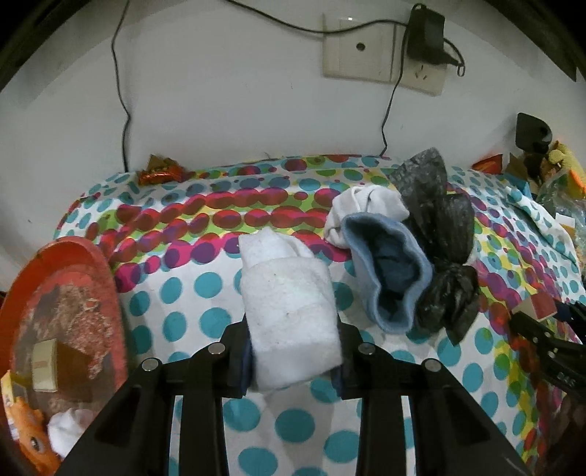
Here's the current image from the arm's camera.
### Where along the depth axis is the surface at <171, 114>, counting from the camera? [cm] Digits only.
22.2

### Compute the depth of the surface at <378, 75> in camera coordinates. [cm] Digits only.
19.9

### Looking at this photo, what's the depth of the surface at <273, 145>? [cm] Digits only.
28.0

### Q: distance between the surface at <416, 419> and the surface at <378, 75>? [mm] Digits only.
311

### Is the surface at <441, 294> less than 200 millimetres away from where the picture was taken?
Yes.

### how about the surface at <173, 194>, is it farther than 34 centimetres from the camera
No.

